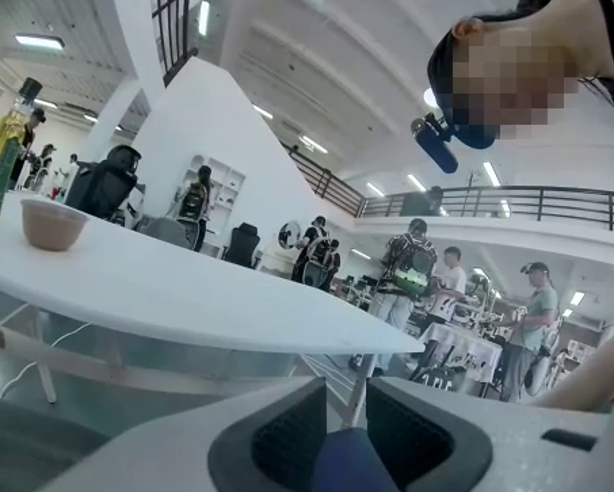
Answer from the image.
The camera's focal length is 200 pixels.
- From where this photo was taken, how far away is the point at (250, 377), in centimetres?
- 52.8 cm.
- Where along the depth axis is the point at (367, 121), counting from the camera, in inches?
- 197.1 in.
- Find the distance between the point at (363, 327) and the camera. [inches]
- 17.7 in.
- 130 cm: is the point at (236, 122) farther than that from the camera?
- Yep.
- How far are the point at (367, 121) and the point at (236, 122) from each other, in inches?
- 139.3 in.
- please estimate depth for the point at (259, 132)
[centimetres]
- 338.2 cm.
